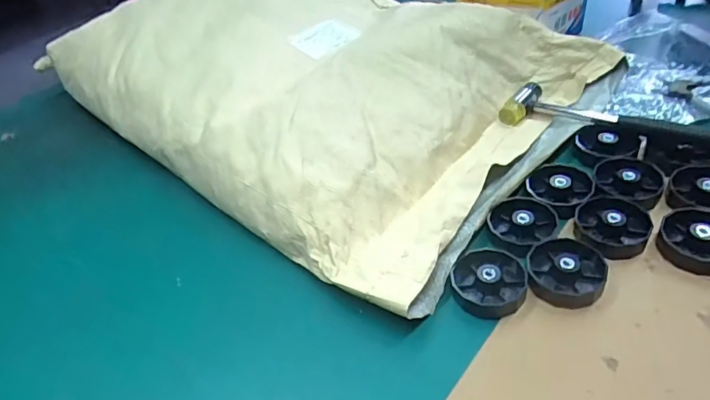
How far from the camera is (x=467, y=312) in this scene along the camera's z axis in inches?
18.16

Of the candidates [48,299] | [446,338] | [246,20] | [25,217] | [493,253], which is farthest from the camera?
[246,20]

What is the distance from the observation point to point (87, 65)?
2.408 ft

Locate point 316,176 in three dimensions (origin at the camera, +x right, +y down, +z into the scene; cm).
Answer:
(-4.0, -2.4, 53.0)

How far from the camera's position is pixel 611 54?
648 millimetres

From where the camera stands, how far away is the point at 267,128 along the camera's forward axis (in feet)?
1.874

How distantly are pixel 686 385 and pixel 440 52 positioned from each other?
0.440 m

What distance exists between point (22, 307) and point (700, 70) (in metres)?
0.864

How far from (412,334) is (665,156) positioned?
14.11 inches

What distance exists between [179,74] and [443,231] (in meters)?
0.401

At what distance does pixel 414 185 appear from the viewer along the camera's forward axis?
579mm

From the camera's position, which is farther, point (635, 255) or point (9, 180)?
point (9, 180)

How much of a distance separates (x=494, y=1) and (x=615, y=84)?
0.688 feet

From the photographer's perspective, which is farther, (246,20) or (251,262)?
(246,20)

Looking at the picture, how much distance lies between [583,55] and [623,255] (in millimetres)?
311

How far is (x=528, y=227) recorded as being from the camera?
52.1cm

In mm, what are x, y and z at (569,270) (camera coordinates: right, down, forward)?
(195, 64, 465)

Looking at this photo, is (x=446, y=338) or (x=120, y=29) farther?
(x=120, y=29)

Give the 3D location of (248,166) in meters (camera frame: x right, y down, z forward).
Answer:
(-0.114, -0.036, 0.552)

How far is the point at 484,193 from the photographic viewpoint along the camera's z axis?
0.573 m

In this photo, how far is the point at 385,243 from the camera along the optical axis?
0.502 metres

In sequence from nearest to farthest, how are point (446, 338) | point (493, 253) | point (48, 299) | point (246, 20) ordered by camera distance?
point (446, 338)
point (493, 253)
point (48, 299)
point (246, 20)

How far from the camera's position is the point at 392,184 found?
560mm
